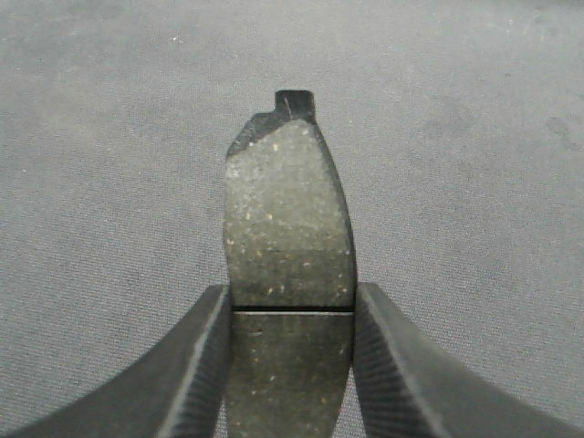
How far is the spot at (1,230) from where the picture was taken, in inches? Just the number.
14.9
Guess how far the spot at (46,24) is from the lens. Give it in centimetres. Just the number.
54.9
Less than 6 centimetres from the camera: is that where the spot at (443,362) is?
no
